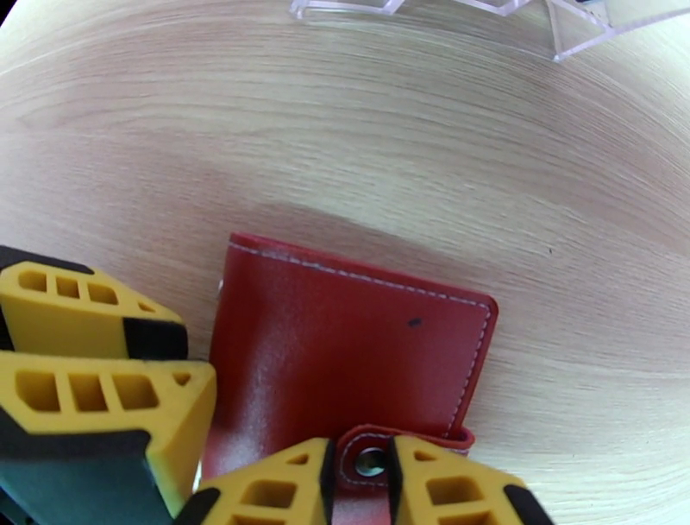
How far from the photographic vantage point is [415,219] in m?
0.102

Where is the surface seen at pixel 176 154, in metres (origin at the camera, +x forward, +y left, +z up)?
(0.104, 0.059, 0.039)

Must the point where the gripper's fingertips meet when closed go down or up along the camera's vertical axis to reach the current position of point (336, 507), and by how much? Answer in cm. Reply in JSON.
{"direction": "down", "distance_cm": 2.3}

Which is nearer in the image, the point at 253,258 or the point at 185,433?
the point at 185,433

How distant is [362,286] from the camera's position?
9.1 centimetres

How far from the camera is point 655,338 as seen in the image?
0.329ft

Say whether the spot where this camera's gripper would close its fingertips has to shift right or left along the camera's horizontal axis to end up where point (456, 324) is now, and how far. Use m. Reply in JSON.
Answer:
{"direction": "right", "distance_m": 0.024}

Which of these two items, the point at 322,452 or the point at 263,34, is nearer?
the point at 322,452

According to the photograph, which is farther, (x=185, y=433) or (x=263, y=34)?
(x=263, y=34)

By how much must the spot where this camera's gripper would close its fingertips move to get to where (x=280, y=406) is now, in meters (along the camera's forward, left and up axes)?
(0.004, 0.023, 0.012)

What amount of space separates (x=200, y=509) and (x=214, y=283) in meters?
0.070

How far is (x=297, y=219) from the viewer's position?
10.4 cm

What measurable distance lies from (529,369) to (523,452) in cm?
3.4

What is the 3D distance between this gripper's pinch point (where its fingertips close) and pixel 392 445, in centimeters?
1.0

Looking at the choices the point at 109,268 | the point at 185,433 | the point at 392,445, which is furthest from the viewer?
the point at 109,268

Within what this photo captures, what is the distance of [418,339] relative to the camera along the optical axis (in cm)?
9.3

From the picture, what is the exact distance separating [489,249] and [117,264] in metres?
0.125

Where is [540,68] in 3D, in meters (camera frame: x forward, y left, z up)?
(0.095, -0.062, 0.068)

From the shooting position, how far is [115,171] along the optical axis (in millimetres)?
106

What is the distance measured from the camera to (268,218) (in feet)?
0.343

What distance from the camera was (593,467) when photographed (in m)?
0.106

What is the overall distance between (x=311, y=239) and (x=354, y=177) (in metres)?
0.022

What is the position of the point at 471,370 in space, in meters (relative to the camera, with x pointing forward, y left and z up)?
(0.094, -0.032, -0.027)

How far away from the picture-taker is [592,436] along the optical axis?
0.105m

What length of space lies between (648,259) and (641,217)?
0.052 feet

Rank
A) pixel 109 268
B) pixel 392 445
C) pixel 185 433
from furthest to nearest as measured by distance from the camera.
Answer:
pixel 109 268 > pixel 392 445 > pixel 185 433

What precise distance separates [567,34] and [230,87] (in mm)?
123
